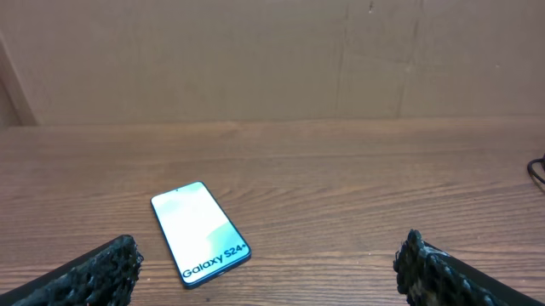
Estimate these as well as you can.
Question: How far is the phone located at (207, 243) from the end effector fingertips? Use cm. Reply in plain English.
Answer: 23.2 cm, roughly.

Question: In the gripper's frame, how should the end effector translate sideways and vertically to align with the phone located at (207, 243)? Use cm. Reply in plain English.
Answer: The gripper should go 7.3 cm left and 15.2 cm down.

